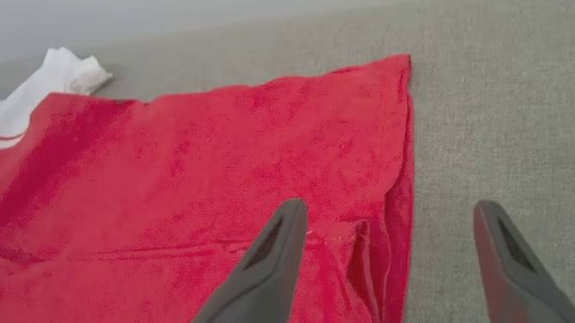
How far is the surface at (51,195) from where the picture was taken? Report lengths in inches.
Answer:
12.7 inches
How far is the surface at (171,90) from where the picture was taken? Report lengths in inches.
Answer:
14.1 inches
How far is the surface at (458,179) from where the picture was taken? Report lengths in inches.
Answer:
7.8 inches
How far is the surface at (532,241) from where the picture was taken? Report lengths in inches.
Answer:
6.5 inches
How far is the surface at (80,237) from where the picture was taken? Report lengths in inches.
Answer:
11.3 inches
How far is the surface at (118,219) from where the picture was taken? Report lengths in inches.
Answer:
11.1 inches
